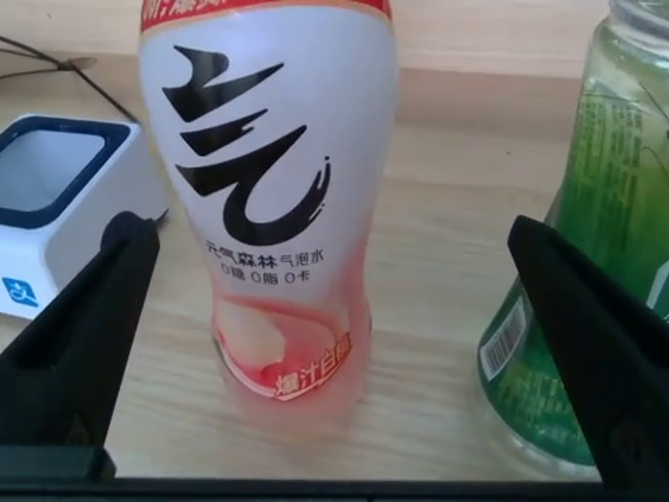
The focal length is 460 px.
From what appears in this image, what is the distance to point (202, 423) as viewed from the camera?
0.684ft

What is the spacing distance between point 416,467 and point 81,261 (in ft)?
0.63

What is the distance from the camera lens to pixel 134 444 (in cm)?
20.0

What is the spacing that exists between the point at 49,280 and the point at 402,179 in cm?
24.6

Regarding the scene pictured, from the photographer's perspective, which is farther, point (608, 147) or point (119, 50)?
point (119, 50)

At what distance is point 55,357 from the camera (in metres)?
0.08

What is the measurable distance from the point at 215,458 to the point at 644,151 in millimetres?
191

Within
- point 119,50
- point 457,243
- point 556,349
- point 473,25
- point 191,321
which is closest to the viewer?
point 556,349

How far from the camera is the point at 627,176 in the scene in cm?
11.7

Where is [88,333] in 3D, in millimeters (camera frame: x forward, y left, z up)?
(79, 44, -15)

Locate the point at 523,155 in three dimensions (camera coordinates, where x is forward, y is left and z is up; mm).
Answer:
(377, -152, 78)

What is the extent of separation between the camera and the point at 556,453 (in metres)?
0.18

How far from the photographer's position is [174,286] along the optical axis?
269mm

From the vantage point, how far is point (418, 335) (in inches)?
9.78

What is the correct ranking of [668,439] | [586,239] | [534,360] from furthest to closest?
[534,360]
[586,239]
[668,439]

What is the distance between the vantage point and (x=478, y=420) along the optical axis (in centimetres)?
21.3

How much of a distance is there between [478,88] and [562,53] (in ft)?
0.30

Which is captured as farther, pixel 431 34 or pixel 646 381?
pixel 431 34

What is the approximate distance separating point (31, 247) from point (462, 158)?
12.09 inches

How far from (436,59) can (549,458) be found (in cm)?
41.8

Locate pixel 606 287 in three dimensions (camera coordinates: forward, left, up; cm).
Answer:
(9.6, -5.5, -0.7)

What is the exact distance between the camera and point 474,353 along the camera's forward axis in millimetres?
241

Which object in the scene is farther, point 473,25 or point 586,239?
point 473,25
